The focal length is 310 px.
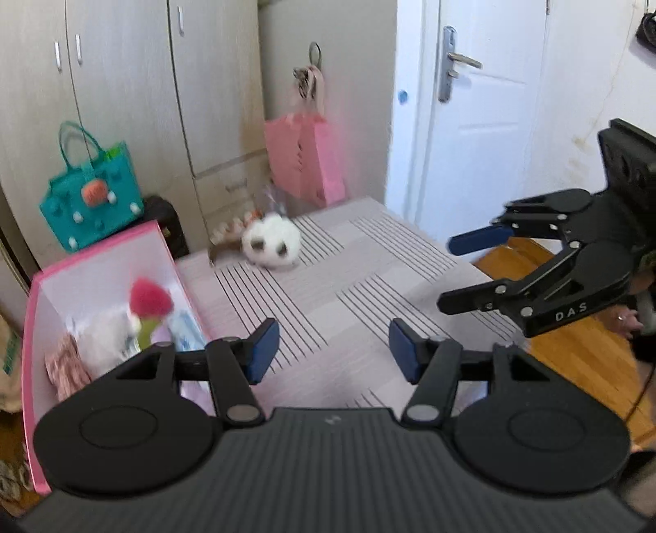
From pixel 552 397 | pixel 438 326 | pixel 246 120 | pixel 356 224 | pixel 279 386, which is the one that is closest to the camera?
pixel 552 397

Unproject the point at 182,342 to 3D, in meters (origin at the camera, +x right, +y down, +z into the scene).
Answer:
(-0.172, 0.104, 0.315)

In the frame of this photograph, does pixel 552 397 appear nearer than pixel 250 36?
Yes

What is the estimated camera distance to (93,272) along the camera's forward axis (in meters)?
0.315

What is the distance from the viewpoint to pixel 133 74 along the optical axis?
0.703 metres

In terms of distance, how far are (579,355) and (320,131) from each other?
1360mm

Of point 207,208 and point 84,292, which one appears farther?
point 207,208

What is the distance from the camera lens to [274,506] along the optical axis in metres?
0.034

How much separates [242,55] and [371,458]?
4.038ft

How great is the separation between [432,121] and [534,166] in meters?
0.887

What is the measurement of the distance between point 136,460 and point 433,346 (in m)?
0.101

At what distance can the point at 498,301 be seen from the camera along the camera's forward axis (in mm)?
171

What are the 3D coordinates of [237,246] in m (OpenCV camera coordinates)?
(-0.142, -0.011, 0.448)

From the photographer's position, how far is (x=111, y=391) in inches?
2.19

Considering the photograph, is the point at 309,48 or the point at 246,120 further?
the point at 246,120

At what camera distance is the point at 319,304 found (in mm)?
401

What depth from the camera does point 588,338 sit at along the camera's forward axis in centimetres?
100.0

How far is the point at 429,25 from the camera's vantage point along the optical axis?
0.577m

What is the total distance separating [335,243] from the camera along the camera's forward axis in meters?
0.505

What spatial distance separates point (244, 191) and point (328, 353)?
1070 millimetres

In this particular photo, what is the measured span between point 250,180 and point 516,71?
1.197 m

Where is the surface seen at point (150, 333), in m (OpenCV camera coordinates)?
(-0.197, 0.087, 0.284)

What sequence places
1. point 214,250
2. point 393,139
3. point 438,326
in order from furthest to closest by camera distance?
point 393,139 → point 214,250 → point 438,326
